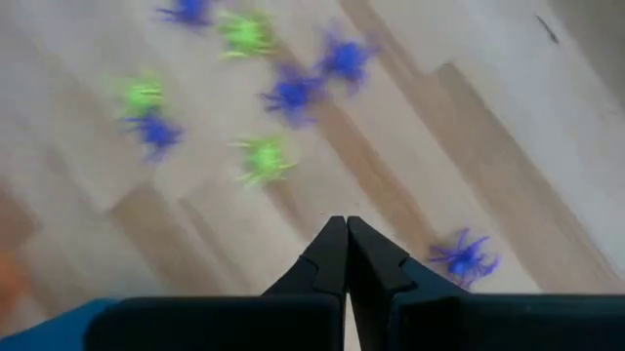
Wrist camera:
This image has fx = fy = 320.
Input: Can you tell how far the surface at 153,284 is from the camera?
A) 0.193 meters
B) 0.305 meters
Output: A)
Input: is the surface at 414,172 closer than 0.076 meters to the camera
A) Yes
B) No
Output: B)
Input: Find the distance between the surface at 71,257 and the camera.
A) 0.199 meters
B) 0.109 meters
Output: A)
Input: What's the z-distance of the surface at 331,145 from the camera?
A) 0.331 meters
B) 0.163 meters
Output: B)
Input: how far the surface at 414,172 from the surface at 71,257
A) 0.216 meters
B) 0.110 meters
C) 0.424 meters
D) 0.056 meters
Output: A)
Input: please estimate depth for the surface at 194,212
A) 0.572 meters
B) 0.181 meters
C) 0.322 meters
D) 1.016 meters
Output: B)
Input: dist the surface at 331,145 to the surface at 194,212?
A) 0.032 meters
B) 0.053 meters
C) 0.088 meters
Output: C)
Input: Give an estimate of the distance between the surface at 232,48 and the surface at 153,284.
A) 0.323 meters
B) 0.148 meters
Output: B)
